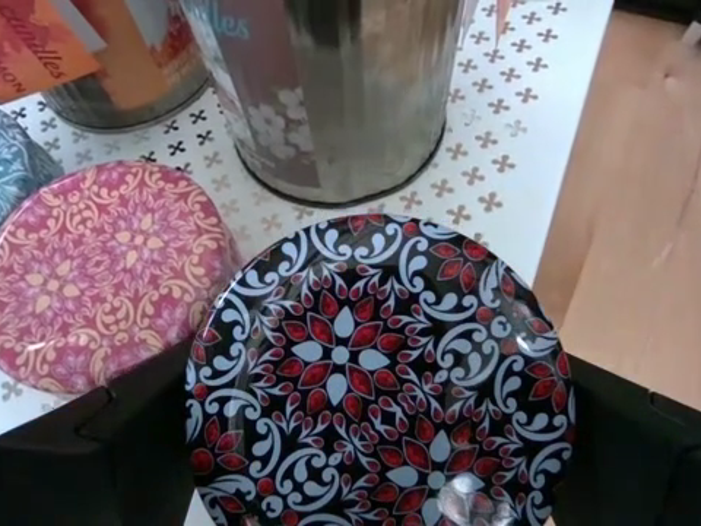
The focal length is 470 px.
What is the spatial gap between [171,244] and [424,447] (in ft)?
0.241

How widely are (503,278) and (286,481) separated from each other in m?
0.045

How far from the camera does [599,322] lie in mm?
301

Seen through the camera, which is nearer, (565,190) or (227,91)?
(227,91)

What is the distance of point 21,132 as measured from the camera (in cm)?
12.8

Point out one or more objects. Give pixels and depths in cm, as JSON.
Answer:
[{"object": "small white perforated shelf", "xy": [508, 108], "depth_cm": 17.4}, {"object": "shiny metal tin", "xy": [346, 88], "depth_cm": 11.5}, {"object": "pink patterned disc", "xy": [101, 275], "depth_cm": 10.7}]

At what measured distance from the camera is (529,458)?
0.072m

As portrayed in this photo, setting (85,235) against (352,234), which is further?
(85,235)

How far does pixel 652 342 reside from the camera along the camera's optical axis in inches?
11.58

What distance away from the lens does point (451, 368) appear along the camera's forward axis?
72mm

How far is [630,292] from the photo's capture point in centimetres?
30.9

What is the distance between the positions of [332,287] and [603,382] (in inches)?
1.92

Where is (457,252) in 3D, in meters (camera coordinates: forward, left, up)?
(0.074, -0.016, 0.002)

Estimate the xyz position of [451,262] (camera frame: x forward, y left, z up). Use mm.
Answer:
(73, -15, 0)

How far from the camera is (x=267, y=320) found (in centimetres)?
7.0

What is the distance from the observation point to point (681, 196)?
33.8 centimetres

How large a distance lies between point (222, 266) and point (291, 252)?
43 millimetres

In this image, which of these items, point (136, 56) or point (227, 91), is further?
point (136, 56)
